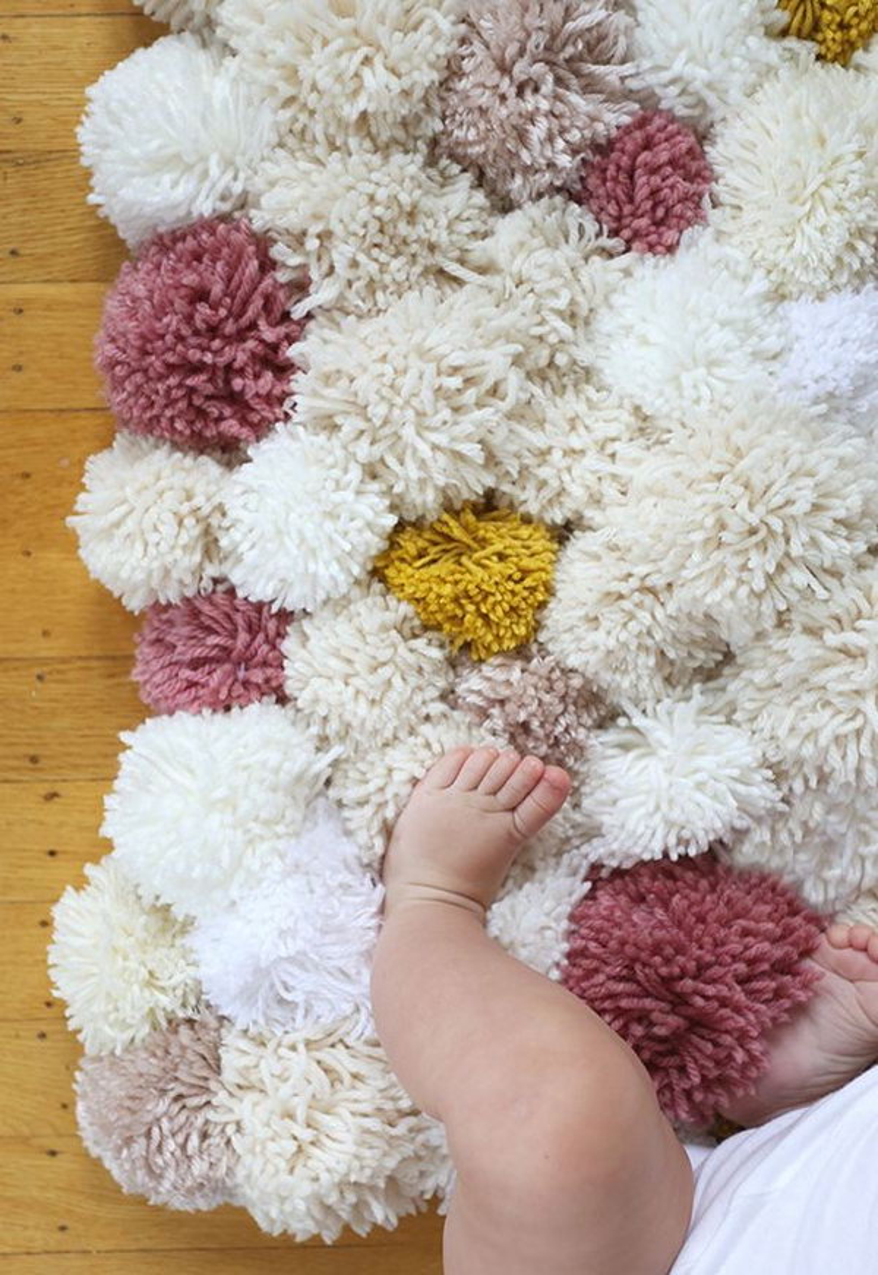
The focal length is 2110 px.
Input: What is the maximum extent of the cream pom pom located at (369,224)? Answer in a sentence.
Output: The length of the cream pom pom located at (369,224) is about 9.4 centimetres.
Input: Tell me the width of the mustard yellow pom pom located at (473,577) in the real world. Answer in a sentence.
Output: Edge to edge, the mustard yellow pom pom located at (473,577) spans 7.1 centimetres.
Input: How far does the camera sit from the dusty rose pom pom located at (694,974)? Answer in a sentence.
Output: The camera sees the dusty rose pom pom located at (694,974) at a depth of 83.1 centimetres.
Input: Looking at the dusty rose pom pom located at (694,974), how wide is it? Answer in a sentence.
Output: The physical width of the dusty rose pom pom located at (694,974) comes out to 9.8 centimetres.
Input: Tell me the distance from the camera to the mustard yellow pom pom located at (473,577). Answer in a sentence.
Output: The mustard yellow pom pom located at (473,577) is at a depth of 83.7 centimetres.
